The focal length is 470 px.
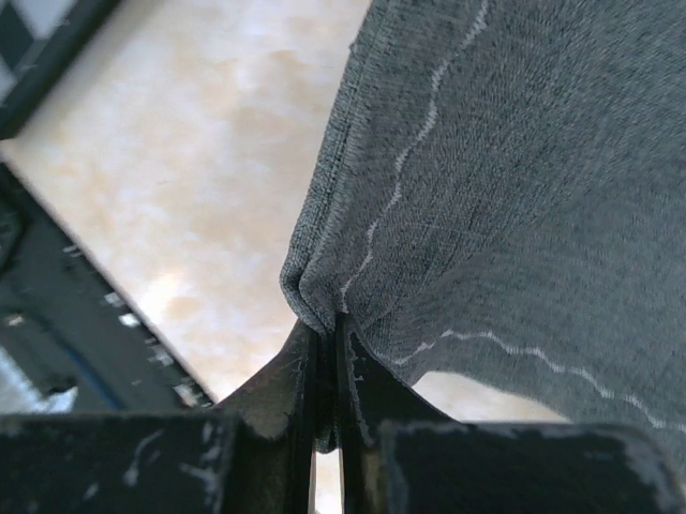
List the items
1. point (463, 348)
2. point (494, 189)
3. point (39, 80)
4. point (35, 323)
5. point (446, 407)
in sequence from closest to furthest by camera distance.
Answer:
point (494, 189), point (463, 348), point (446, 407), point (39, 80), point (35, 323)

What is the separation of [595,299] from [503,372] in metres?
0.050

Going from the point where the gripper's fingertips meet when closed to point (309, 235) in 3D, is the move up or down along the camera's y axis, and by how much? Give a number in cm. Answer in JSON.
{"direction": "up", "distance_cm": 2.8}

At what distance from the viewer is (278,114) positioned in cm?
23.7

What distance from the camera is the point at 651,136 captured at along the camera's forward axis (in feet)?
0.563

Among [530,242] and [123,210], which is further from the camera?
[123,210]

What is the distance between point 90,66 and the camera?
0.274 meters

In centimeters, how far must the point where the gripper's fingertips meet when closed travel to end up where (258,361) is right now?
13.2

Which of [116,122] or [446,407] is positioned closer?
[446,407]

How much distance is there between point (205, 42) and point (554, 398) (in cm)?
24.7

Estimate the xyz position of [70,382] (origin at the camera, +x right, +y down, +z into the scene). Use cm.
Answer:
(-18.9, 8.8, 31.9)

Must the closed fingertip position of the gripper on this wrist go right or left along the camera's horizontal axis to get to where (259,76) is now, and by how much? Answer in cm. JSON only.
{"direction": "left", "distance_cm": 3.9}

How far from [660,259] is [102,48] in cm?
30.7

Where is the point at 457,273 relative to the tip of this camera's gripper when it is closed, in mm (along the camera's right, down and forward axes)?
(50, -15, 39)

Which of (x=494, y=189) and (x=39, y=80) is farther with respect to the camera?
(x=39, y=80)

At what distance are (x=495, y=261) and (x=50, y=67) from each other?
26.8cm

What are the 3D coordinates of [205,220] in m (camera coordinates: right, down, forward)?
(-0.078, -0.021, 0.264)

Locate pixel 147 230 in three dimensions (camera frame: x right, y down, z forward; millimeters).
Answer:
(-119, -16, 280)

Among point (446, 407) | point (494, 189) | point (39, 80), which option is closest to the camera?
point (494, 189)

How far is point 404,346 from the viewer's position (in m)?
0.192

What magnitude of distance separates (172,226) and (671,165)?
0.248 metres

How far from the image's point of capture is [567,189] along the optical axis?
0.597ft

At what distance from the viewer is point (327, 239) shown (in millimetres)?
131

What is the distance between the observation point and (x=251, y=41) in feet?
0.772

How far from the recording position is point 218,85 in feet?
0.808

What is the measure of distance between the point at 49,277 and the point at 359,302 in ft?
0.856

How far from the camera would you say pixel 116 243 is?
291 millimetres
